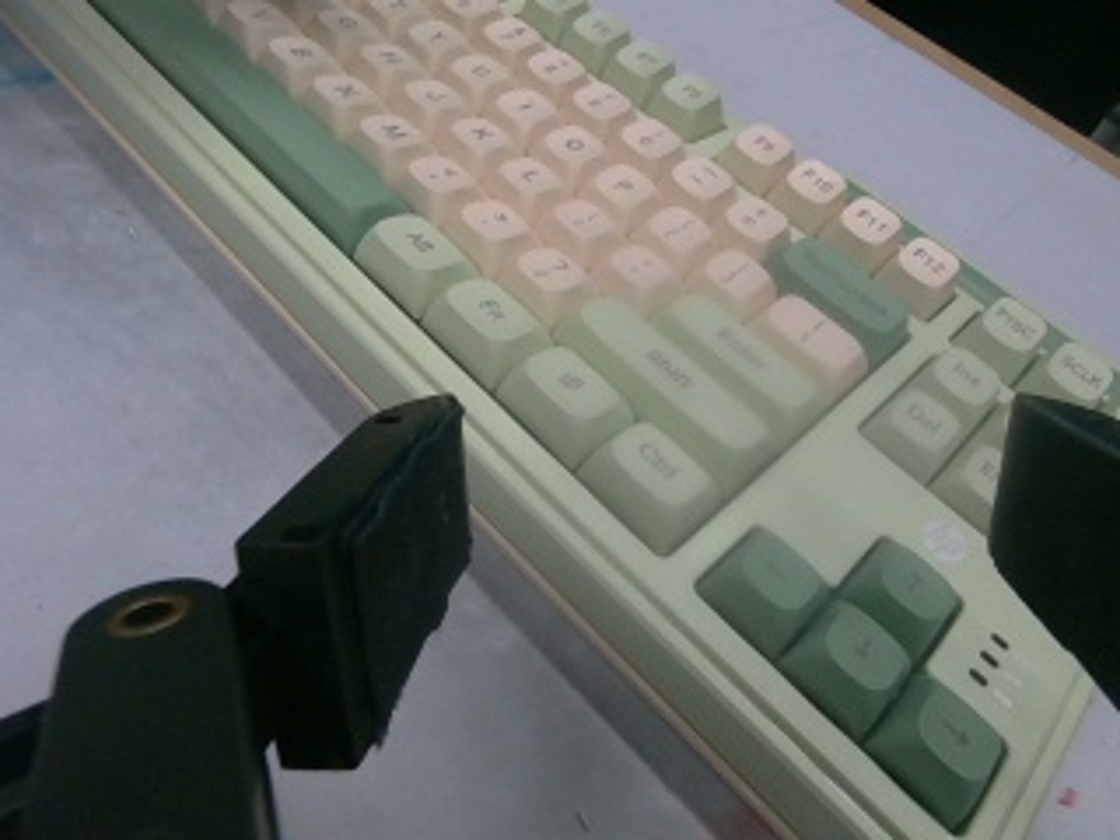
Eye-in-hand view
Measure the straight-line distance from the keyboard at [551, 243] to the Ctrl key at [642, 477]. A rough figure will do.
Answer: They're about 7cm apart.
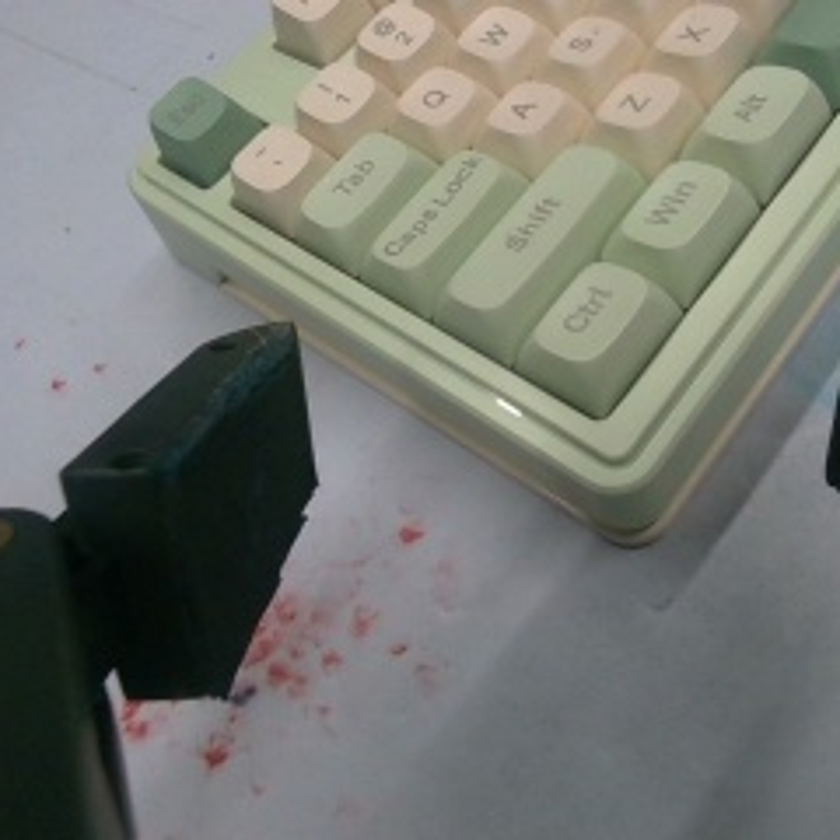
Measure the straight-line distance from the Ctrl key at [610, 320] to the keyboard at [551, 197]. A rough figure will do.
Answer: They're about 3cm apart.
